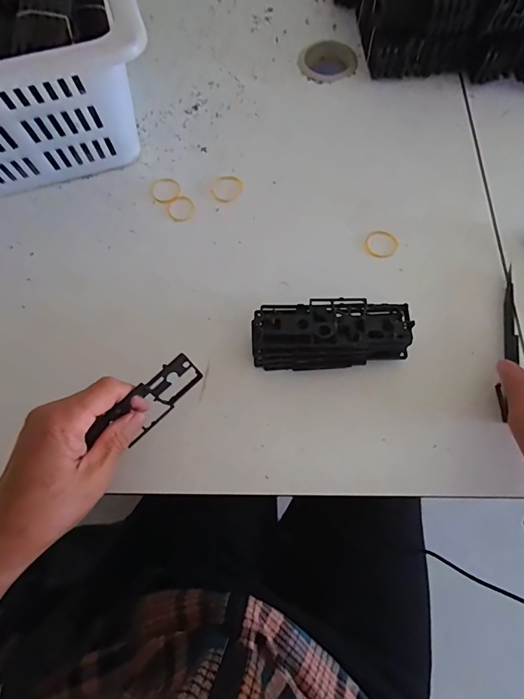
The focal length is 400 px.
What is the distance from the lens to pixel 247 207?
0.41m

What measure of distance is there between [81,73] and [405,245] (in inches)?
12.45

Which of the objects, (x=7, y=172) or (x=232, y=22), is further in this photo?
(x=232, y=22)

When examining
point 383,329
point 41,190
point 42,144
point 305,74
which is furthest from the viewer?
point 305,74

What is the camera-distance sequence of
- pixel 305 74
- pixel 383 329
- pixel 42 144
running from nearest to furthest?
pixel 383 329 < pixel 42 144 < pixel 305 74

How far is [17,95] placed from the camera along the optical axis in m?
0.32

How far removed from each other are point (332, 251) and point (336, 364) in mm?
123

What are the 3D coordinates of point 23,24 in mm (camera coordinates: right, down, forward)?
(-218, -297, 363)

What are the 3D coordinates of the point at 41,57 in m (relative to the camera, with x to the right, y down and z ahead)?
(-0.161, -0.213, 0.290)

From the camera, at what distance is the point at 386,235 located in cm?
39.3

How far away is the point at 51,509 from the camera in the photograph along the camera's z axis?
0.24m

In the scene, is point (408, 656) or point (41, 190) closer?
point (41, 190)

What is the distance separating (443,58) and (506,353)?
34.7 centimetres

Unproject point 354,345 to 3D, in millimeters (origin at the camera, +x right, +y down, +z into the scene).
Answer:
(74, -3, 316)

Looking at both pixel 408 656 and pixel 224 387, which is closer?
pixel 224 387

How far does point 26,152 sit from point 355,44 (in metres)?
0.41

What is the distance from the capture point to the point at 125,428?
0.28 meters

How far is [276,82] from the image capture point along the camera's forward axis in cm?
47.7

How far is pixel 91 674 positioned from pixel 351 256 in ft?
1.37

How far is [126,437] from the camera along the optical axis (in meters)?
0.28

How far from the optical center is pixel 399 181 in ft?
1.36

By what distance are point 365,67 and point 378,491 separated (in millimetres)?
478

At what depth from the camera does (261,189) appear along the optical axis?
0.42 m
